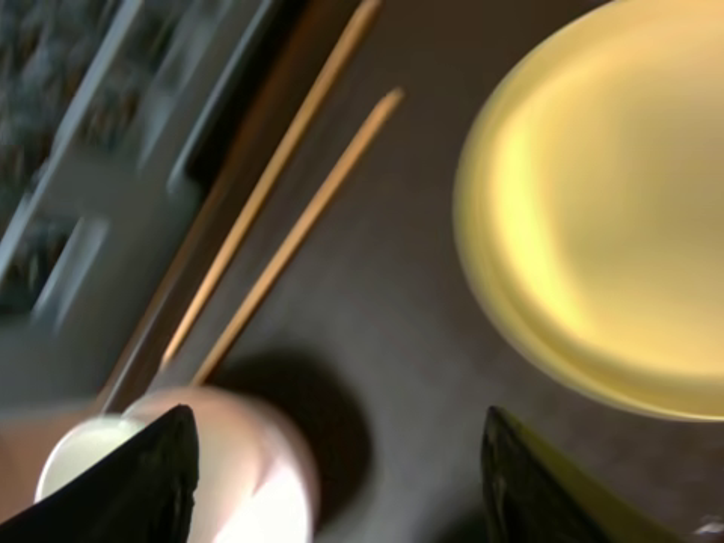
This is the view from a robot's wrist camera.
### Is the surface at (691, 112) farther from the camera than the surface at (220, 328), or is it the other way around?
The surface at (220, 328).

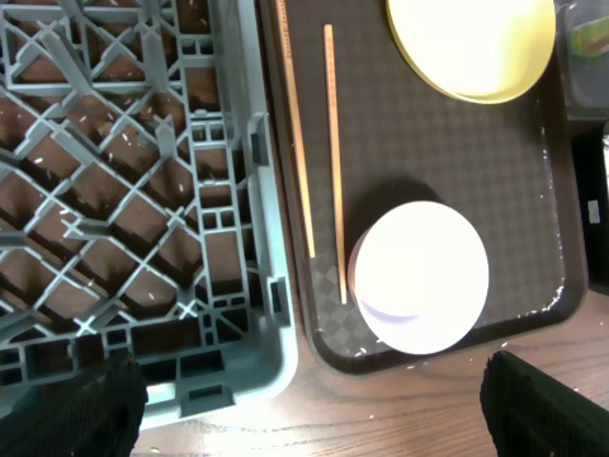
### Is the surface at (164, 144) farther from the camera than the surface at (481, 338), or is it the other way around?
The surface at (481, 338).

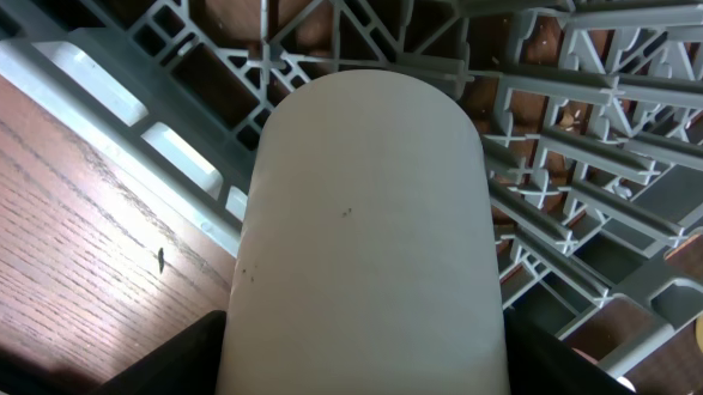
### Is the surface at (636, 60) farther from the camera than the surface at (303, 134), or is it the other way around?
The surface at (636, 60).

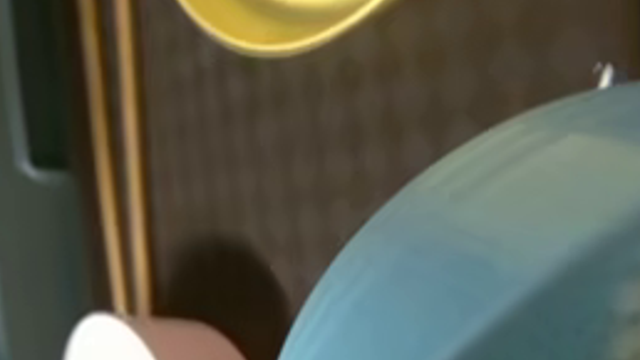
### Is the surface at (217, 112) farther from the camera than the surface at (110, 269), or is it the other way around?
The surface at (110, 269).

